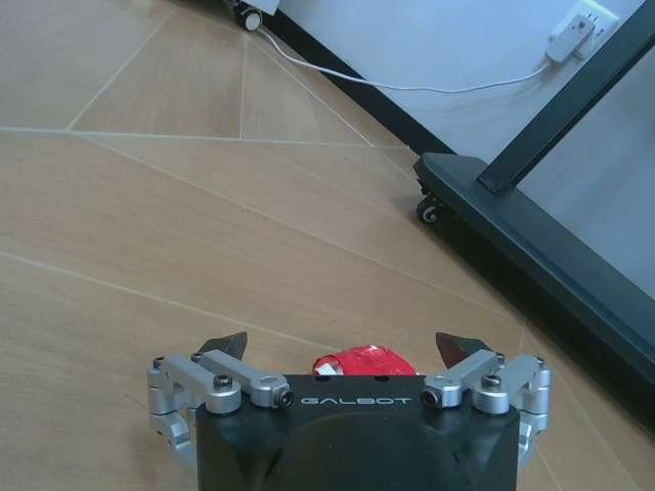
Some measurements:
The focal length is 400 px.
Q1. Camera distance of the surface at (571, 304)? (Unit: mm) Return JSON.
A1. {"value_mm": 491}

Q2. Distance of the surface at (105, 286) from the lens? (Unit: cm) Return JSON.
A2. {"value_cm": 22.7}

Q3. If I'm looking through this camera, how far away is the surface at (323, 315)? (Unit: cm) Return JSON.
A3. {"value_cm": 31.8}

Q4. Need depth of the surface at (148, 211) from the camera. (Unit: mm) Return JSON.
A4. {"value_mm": 295}

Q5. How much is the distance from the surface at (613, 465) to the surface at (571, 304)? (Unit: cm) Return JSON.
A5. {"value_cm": 17.7}

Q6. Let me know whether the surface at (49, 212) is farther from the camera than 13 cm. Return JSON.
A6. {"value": true}

